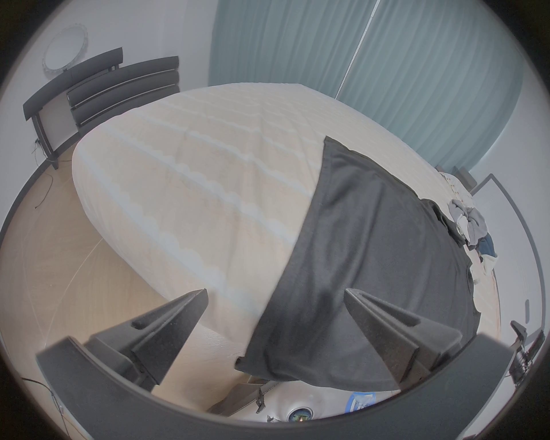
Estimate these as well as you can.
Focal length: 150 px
range to the point at (170, 139):
19.2 cm
the point at (361, 343) vs the point at (354, 168) farther:
the point at (354, 168)
range the point at (170, 139) to the point at (151, 151):
4.0 cm
the point at (221, 222) depth value:
14.1 cm
the point at (156, 130) camera depth:
19.8 cm
sensor-to-point at (302, 340) distance:
10.2 cm
distance from camera to the point at (151, 151):
16.9 cm
dist the point at (361, 343) to the point at (354, 168):
28.8 cm
